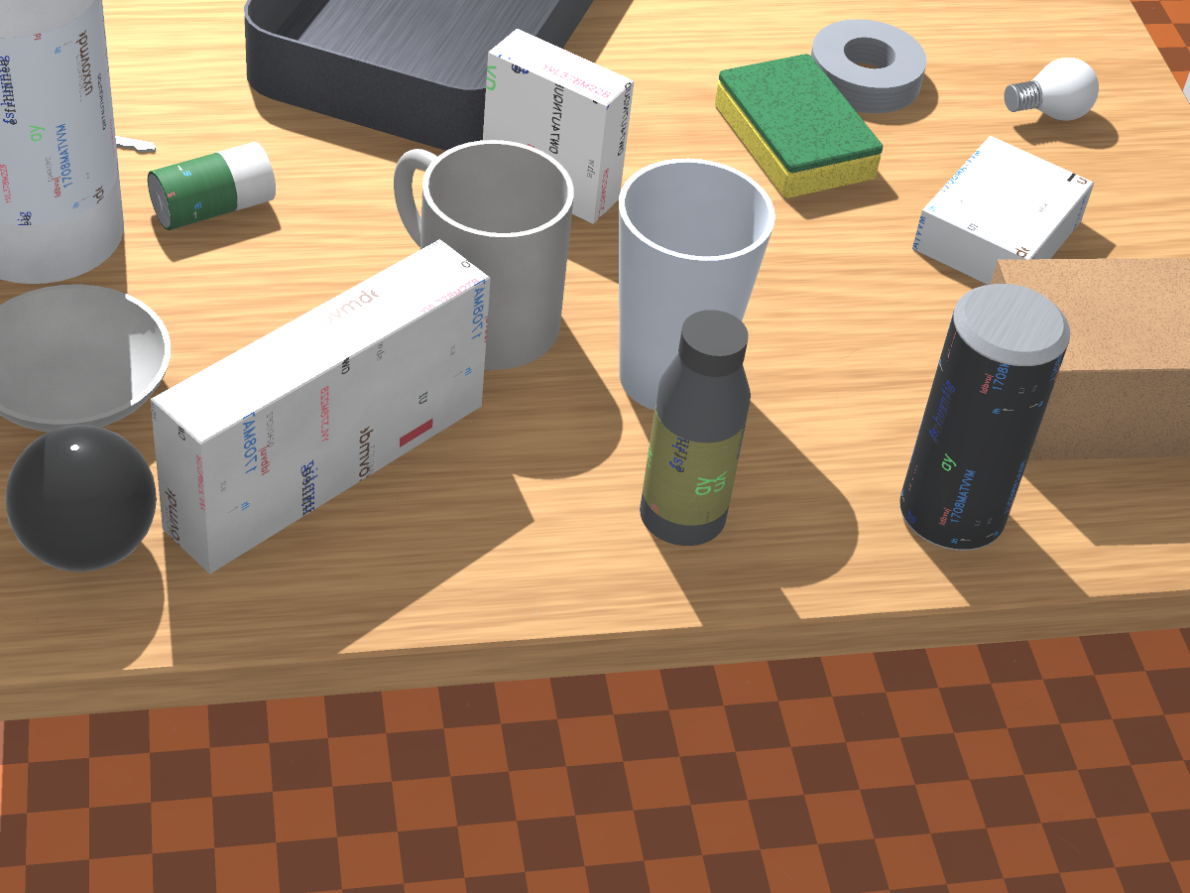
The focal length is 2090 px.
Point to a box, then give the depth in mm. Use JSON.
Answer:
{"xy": [561, 114], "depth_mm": 1125}

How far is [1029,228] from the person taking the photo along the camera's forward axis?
3.765ft

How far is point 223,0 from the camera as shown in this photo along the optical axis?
1.278 m

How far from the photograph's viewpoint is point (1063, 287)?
106.3 cm

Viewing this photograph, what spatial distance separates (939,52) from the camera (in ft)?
4.290

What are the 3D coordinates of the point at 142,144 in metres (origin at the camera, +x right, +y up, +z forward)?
(-0.255, 0.170, 1.173)

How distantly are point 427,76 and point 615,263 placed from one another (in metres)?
0.189

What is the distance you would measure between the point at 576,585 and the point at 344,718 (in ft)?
2.509

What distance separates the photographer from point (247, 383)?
0.930 m

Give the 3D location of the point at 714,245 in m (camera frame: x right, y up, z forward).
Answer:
(0.060, 0.101, 1.053)

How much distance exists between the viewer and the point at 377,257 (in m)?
1.128

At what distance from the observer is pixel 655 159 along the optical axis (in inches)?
47.57

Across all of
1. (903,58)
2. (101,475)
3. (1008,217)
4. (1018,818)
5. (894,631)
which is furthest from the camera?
(1018,818)

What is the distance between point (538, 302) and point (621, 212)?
8.2 centimetres

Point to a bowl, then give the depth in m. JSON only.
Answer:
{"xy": [78, 356], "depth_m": 1.051}

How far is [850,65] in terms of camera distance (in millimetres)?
1256

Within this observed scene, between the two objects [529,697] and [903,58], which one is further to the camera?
[529,697]

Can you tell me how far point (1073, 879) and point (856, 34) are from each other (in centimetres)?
74.1
